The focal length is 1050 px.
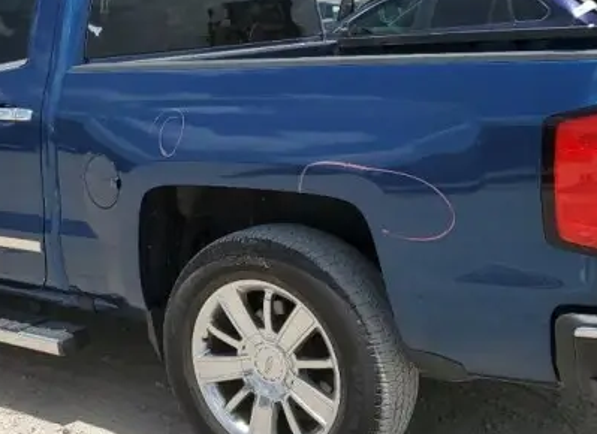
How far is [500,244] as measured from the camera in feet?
10.2

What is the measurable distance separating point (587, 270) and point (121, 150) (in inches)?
66.1

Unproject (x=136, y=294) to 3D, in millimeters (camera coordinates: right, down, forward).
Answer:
(-618, 295, 3987)

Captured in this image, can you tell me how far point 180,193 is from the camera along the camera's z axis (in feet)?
12.7

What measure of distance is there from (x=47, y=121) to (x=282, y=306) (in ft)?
3.84

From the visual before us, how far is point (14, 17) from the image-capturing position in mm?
4232

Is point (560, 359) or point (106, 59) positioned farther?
point (106, 59)

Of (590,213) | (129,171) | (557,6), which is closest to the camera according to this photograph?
(590,213)

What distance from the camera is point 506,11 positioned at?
38.0 ft

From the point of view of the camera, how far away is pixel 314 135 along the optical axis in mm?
3358

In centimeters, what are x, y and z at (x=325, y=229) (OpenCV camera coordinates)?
(9, 4, 374)

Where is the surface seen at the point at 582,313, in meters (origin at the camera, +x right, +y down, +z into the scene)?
(0.79, 0.27, 3.07)

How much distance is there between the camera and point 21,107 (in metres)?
4.06

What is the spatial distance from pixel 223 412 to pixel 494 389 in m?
1.42

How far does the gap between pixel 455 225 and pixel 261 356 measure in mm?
906

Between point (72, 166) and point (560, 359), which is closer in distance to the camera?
point (560, 359)

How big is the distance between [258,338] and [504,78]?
1258 millimetres

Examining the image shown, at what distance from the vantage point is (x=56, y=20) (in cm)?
410

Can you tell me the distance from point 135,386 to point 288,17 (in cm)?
196

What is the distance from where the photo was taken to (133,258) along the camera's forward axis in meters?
3.91

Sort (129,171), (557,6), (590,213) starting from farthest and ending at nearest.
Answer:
(557,6)
(129,171)
(590,213)

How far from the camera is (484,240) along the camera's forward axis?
10.2 feet

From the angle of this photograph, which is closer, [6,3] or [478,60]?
[478,60]
